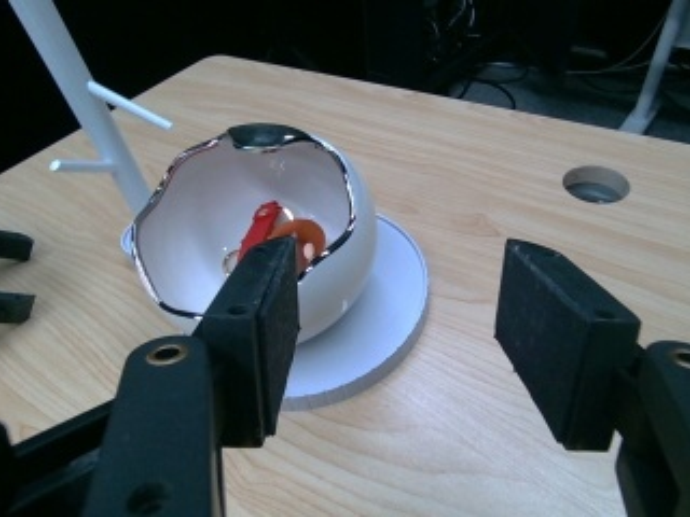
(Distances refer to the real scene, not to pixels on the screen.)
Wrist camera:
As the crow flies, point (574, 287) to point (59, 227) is 18.2 inches.
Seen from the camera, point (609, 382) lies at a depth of 2.9 inches.
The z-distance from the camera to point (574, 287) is 3.1 inches.
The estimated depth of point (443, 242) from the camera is 13.6 inches.
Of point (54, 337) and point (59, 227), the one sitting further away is point (59, 227).
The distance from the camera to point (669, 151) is 15.1 inches.
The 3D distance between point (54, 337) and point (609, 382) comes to 14.4 inches.
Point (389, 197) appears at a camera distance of 15.5 inches.
